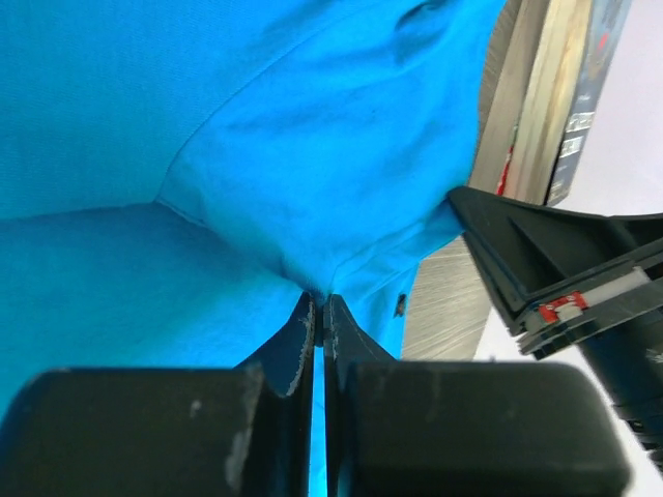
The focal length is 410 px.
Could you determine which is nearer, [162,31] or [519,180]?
[162,31]

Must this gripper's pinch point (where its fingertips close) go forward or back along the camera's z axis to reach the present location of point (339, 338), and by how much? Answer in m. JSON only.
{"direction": "back", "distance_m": 0.050}

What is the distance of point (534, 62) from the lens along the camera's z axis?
253mm

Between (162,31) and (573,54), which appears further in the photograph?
(573,54)

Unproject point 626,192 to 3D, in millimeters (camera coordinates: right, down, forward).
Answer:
(305, -61, 418)

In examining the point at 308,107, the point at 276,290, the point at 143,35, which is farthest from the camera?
the point at 276,290

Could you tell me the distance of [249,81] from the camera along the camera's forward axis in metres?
0.125

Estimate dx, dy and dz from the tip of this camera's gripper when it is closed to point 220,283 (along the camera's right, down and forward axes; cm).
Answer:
(-3.7, -0.7, -0.4)

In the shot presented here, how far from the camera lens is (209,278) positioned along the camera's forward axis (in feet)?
0.463

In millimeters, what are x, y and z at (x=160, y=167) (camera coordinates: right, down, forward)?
(-49, -24, 116)

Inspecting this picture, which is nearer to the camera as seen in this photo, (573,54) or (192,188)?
(192,188)

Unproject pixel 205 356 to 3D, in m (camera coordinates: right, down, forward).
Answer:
(-0.048, 0.040, 0.155)

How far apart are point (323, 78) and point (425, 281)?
17.1 centimetres

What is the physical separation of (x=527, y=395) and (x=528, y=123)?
0.271 metres

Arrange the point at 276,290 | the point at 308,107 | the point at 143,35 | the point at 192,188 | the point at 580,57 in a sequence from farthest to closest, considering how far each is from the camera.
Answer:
the point at 580,57 → the point at 276,290 → the point at 308,107 → the point at 192,188 → the point at 143,35

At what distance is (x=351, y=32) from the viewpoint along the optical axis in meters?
0.145

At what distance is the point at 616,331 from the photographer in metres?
0.179

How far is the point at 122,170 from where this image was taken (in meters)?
0.109

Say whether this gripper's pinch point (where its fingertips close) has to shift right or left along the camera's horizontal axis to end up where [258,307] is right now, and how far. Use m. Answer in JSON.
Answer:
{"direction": "left", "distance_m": 0.026}

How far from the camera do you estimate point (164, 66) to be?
0.106 meters

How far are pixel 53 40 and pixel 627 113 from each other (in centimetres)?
50.1

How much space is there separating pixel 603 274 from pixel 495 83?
0.149 meters

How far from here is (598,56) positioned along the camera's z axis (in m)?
0.281

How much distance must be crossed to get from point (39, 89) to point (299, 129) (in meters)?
0.077

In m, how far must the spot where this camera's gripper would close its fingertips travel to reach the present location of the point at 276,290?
0.026

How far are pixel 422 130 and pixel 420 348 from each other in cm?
18.1

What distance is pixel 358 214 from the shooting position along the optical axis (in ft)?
0.609
